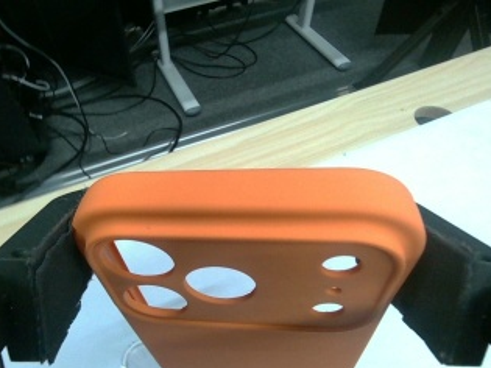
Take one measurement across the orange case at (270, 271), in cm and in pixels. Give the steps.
Actual size: about 7.0 cm
Edges: (96, 274), (409, 269)
Apparent size = sqrt((409 - 96)^2 + (274 - 269)^2) = 313 px
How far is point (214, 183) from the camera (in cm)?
7.1
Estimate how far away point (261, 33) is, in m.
1.747
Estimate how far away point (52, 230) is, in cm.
7.5
